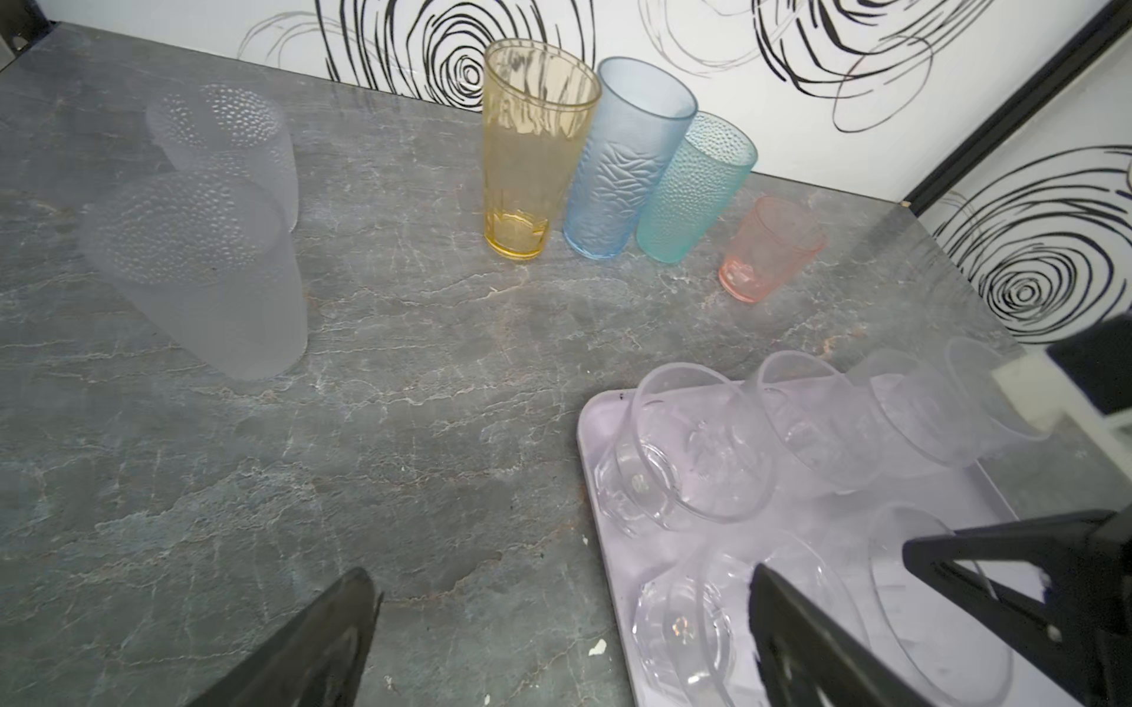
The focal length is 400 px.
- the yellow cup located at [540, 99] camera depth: 253 mm
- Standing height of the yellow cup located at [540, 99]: 139 mm
